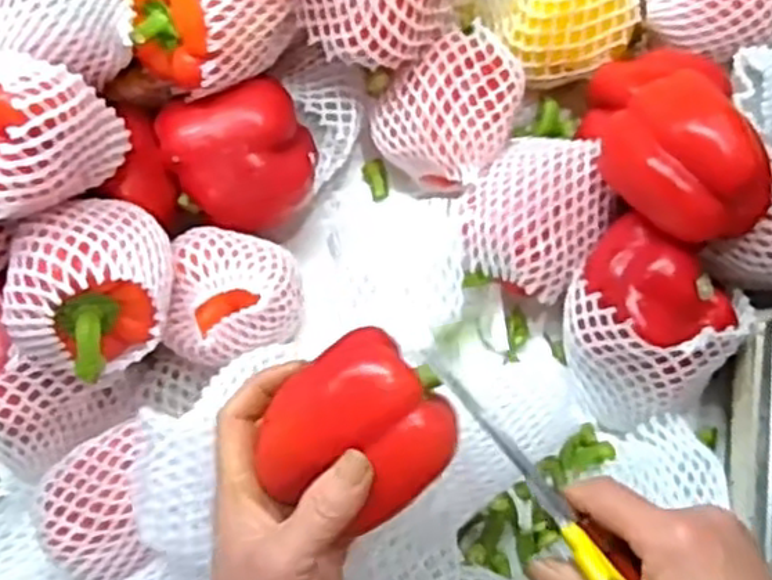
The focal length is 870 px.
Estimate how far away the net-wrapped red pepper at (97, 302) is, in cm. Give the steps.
Edges: (87, 198), (87, 383)
Actual size ~ 10.5 cm
Size in the image = 383 - 198 = 185 px
Depth = focal length * actual size / size in the image = 870 * 10.5 / 185 = 49.4 cm
